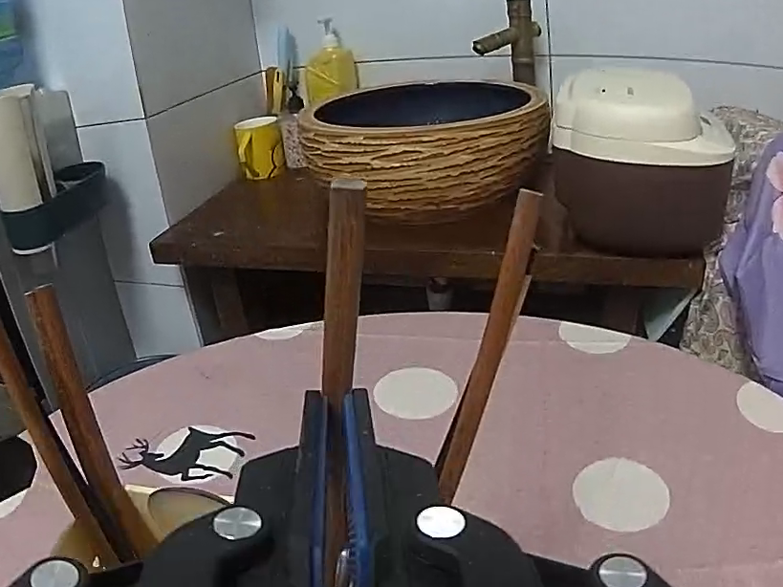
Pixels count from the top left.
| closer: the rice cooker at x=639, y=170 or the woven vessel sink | rice cooker |
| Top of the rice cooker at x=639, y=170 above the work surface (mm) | 193 |
